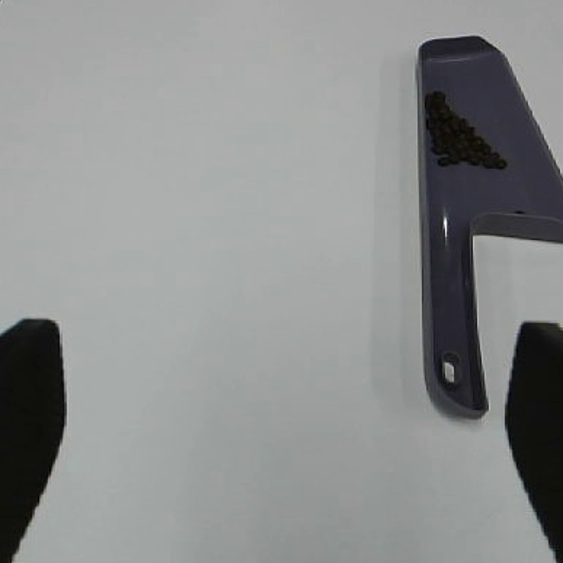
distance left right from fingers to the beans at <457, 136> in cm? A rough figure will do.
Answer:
I need to move sideways to line up with the beans at <457, 136>, and the move is 13 cm right.
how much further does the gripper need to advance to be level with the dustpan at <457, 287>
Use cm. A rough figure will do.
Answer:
In the pointing direction, the distance still to close between the jaws and the dustpan at <457, 287> is 28 cm.
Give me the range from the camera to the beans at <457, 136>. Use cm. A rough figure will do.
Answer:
Measured from the camera, the beans at <457, 136> is 51 cm away.
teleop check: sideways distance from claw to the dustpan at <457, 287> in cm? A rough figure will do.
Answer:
To line the gripper up with the dustpan at <457, 287>, it needs to move 10 cm right.
